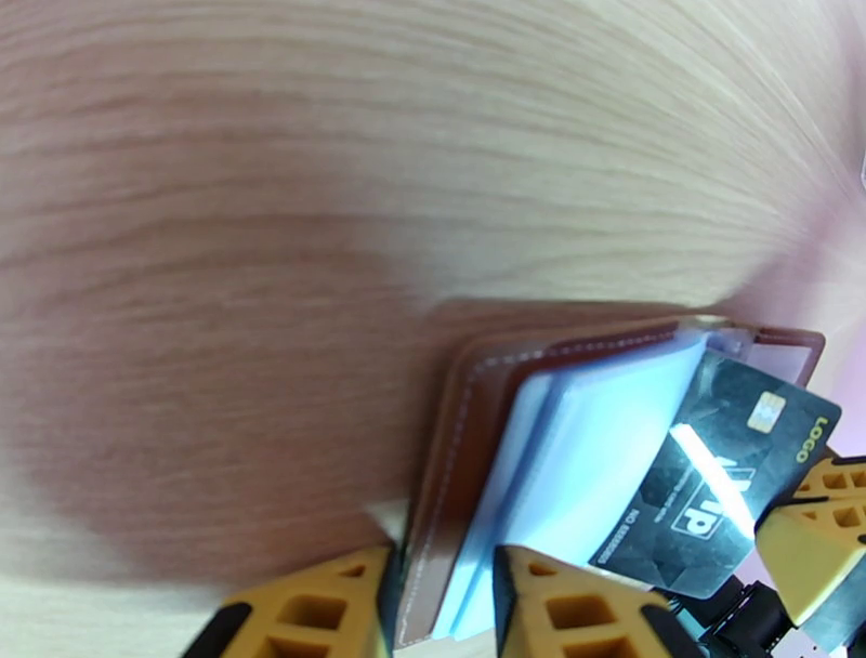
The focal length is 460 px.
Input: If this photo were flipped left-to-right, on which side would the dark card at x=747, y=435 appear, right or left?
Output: Left
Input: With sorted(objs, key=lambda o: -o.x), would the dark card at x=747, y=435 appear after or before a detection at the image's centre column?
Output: Before
